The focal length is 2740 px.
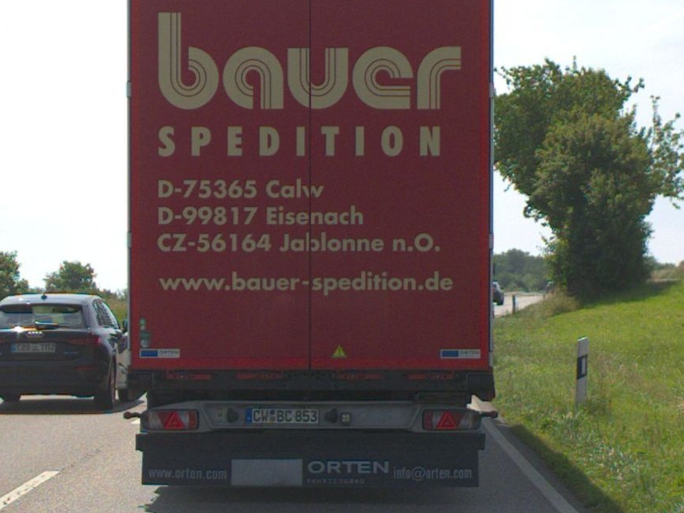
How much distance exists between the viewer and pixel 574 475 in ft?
72.6

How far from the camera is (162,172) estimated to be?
18.4 meters

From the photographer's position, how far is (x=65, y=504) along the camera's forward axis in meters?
18.9

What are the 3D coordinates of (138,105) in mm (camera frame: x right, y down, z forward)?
(-1376, -1019, 18549)

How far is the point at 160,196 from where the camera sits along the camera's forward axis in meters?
18.7

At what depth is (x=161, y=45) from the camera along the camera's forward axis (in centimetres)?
1836

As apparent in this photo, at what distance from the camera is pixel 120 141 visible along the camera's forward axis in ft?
60.1

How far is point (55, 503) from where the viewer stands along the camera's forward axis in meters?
19.0

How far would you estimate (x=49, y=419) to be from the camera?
3058 cm

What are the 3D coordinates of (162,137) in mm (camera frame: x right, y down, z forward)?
(-1205, -799, 18426)

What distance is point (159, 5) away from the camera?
18748 mm
